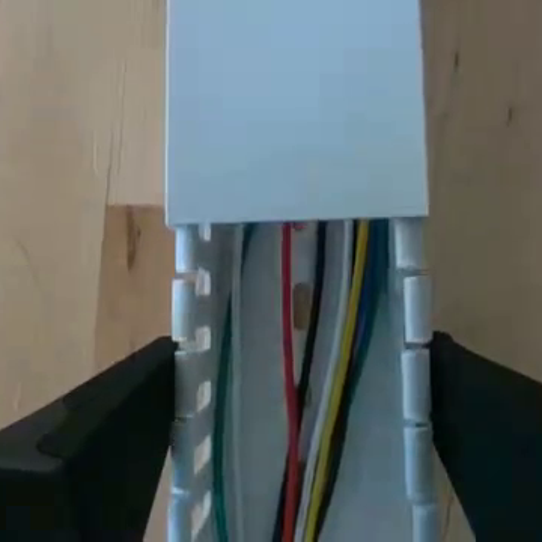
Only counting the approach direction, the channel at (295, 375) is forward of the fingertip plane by 7 mm.
